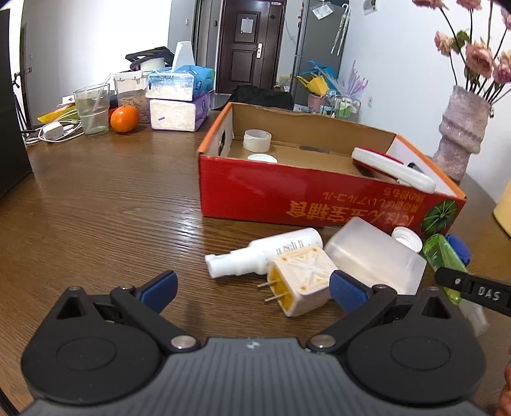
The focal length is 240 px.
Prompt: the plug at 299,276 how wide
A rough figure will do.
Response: roughly 0.05 m

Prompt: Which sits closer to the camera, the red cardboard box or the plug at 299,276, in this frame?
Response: The plug is closest.

